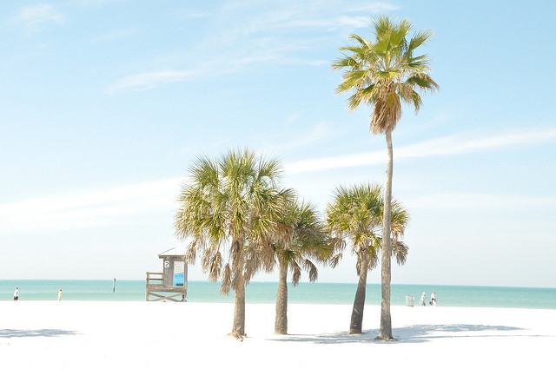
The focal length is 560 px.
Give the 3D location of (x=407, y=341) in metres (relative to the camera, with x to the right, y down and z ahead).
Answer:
(4.25, 5.18, 18.30)

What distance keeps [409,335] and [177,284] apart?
18541 mm

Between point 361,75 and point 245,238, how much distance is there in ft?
23.2

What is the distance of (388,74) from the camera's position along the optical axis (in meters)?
19.1

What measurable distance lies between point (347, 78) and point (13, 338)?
1402 centimetres

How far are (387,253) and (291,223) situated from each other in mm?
3514

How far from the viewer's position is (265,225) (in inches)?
698

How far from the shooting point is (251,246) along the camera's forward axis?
60.0 feet

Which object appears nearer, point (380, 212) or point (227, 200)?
point (227, 200)

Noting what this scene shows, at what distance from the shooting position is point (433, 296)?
43531 millimetres

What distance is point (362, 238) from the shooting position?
20.8 meters

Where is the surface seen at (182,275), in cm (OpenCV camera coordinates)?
(-609, 579, 3525)

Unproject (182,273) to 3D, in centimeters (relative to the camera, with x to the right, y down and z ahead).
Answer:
(-603, 567, 3522)

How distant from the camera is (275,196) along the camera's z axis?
18.1 m

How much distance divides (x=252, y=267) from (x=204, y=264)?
1.60 m

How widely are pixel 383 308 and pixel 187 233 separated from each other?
23.9ft

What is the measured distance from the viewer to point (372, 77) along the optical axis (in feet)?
64.2

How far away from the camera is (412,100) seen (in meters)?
20.2

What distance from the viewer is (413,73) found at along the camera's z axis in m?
19.9
